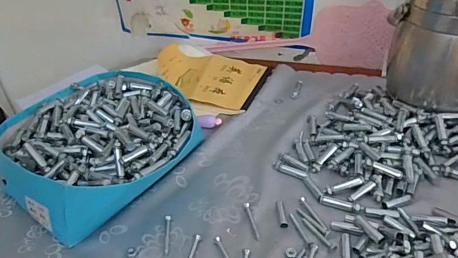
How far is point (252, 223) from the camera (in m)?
0.508
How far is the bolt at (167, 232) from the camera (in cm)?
50.6
